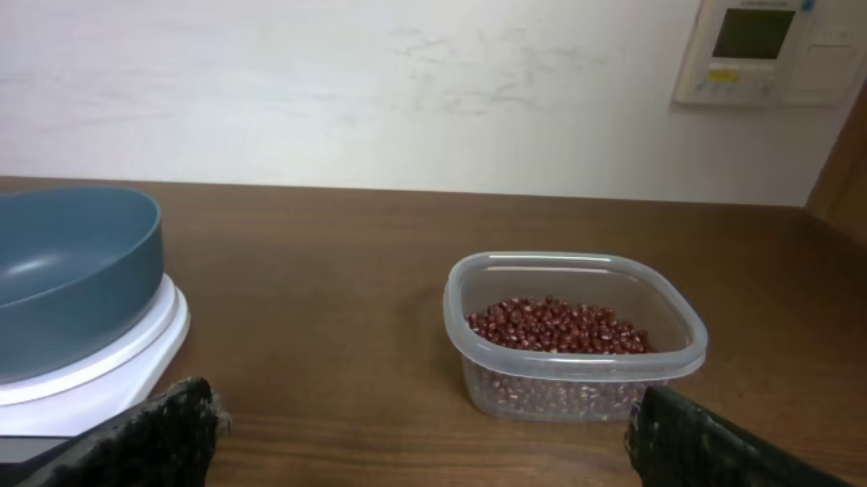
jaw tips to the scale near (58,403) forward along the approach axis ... 125mm
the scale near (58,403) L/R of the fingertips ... Left
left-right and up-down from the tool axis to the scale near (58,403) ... Left: 225mm / down: 127mm
